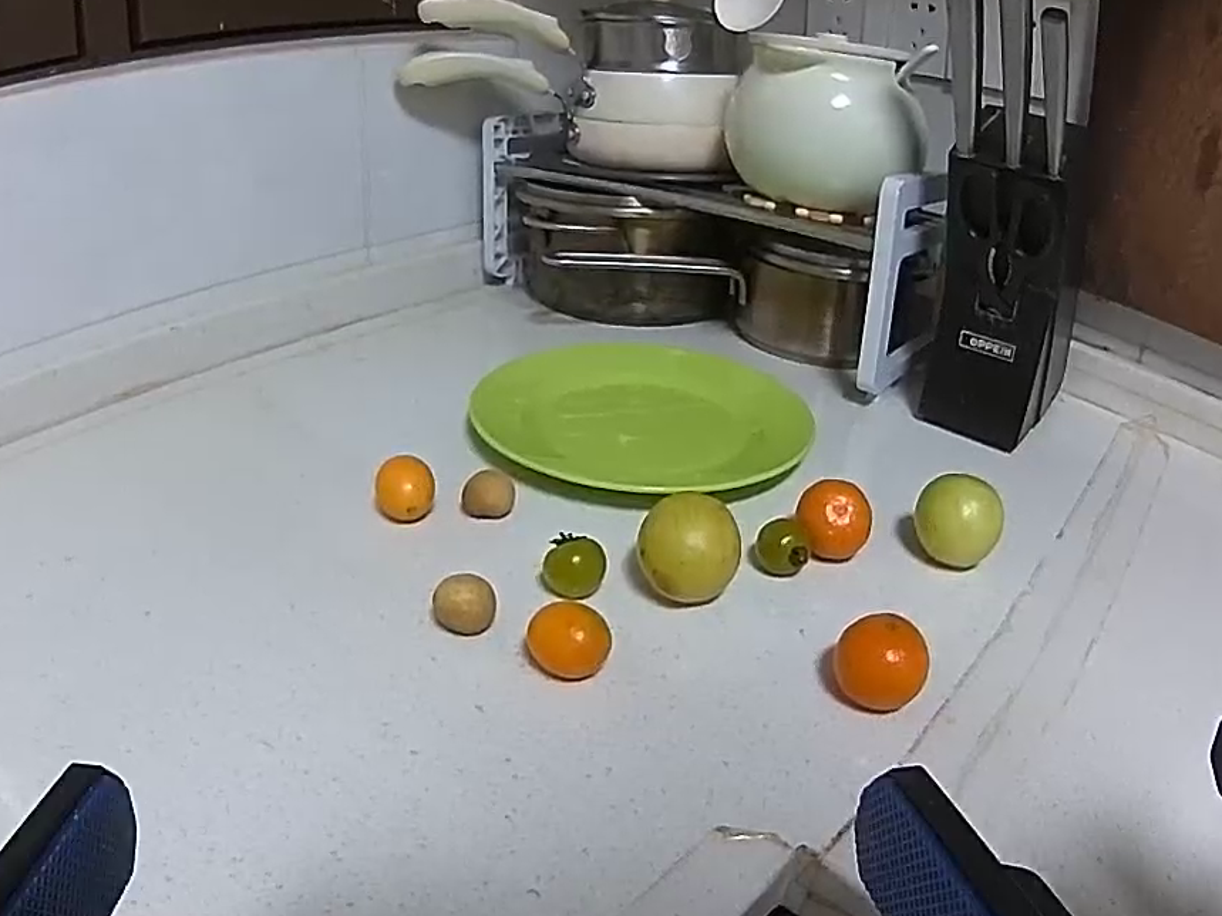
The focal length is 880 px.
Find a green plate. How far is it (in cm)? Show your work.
Pixel: (595, 414)
Opposite edges: (470, 408), (813, 430)
Span in pixels = √((813 − 470)² + (430 − 408)²) = 344 px
Real span ≈ 21.8 cm
Depth = focal length × real span ÷ span in pixels = 880 × 21.8 ÷ 344 = 55.8 cm
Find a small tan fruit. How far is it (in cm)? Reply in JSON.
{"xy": [461, 600], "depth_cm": 38.1}
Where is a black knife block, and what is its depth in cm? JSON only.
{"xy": [1015, 222], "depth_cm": 45.5}
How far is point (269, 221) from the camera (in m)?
0.670
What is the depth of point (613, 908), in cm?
26.7
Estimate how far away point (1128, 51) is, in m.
0.465
